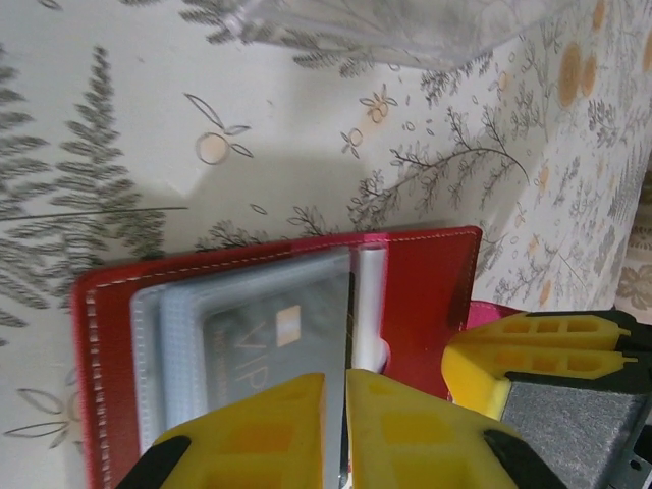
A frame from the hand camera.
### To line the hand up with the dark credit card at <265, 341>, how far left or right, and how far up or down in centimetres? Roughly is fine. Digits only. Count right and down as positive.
-2, +0

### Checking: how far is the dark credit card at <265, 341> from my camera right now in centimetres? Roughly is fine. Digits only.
11

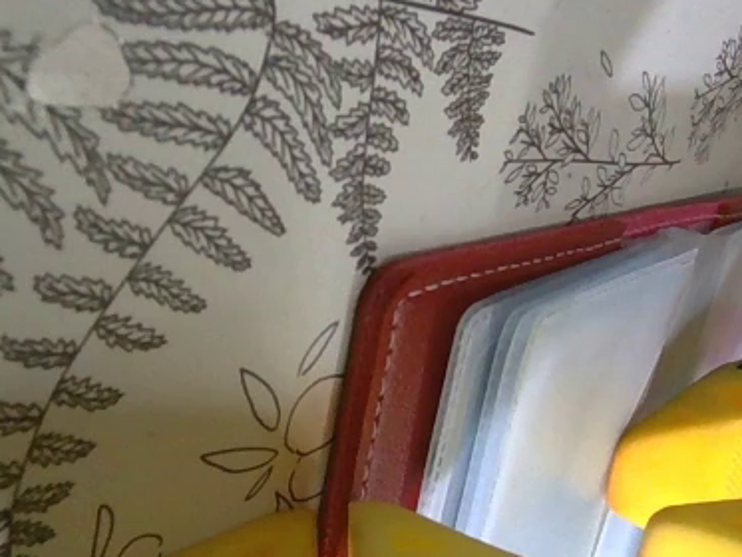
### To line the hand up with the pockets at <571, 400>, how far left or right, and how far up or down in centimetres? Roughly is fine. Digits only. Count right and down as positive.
+4, +0

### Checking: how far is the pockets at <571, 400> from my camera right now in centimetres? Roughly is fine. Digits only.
12

